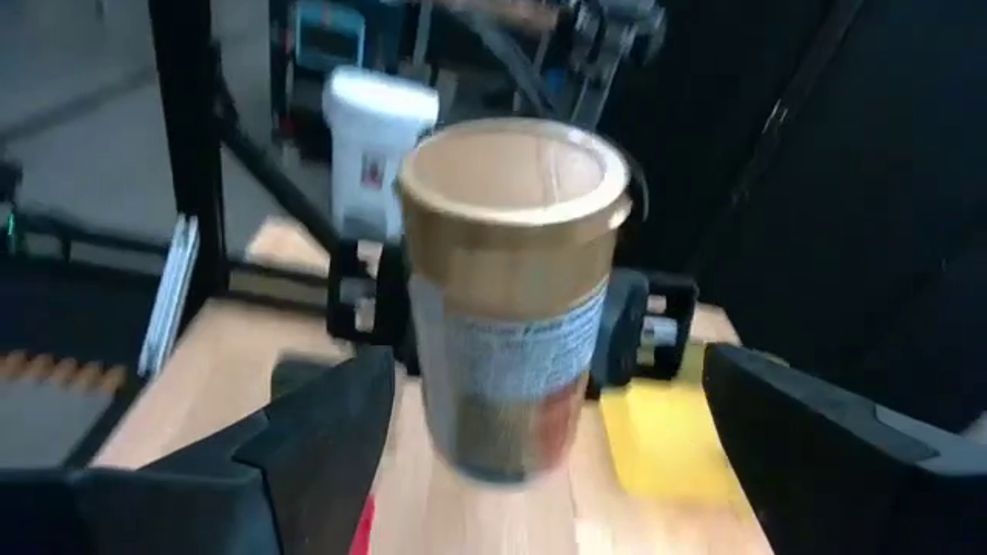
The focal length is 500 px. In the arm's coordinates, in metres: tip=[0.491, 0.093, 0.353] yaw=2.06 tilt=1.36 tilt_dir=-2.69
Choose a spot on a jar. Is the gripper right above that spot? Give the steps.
Jar: at (509, 310)
Going straight down, the gripper lands: below the picture
Error right in the picture ≈ -0.007 m
Error up in the picture ≈ 0.023 m
Picture right, in the arm's axes = (cos(yaw), sin(yaw)) = (cos(2.06), sin(2.06)) = (-0.470, 0.883)
Picture up, in the arm's axes = (-sin(yaw), cos(yaw)) = (-0.883, -0.470)
Move = error right × picture right + error up × picture up = -0.007 × (-0.470, 0.883) + 0.023 × (-0.883, -0.470) = (-0.017, -0.017) m
Target = tip + move = (0.491, 0.093) + (-0.017, -0.017) = (0.474, 0.076) m
Length of the move = √((-0.017)² + (-0.017)²) = 0.024 m
Lined up (within 0.02 m)? 0.024 ≥ 0.02, so no
